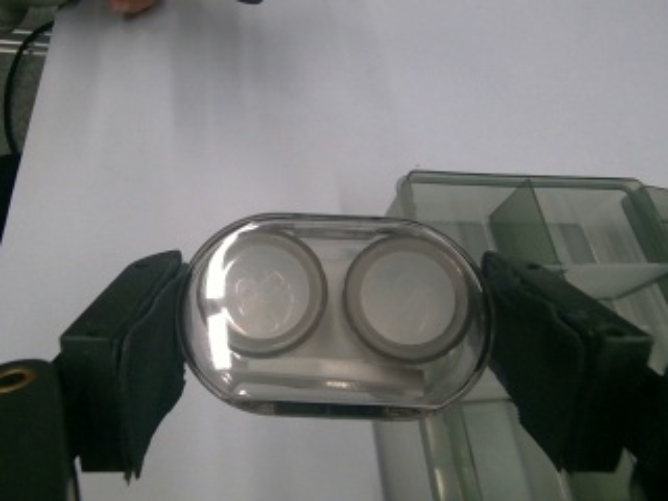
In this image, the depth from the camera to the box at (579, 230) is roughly 275mm.
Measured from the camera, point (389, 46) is 315mm away.
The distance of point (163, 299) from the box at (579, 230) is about 262mm.
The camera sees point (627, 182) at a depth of 247mm.
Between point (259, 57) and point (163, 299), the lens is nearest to point (163, 299).
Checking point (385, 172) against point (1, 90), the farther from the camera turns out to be point (1, 90).
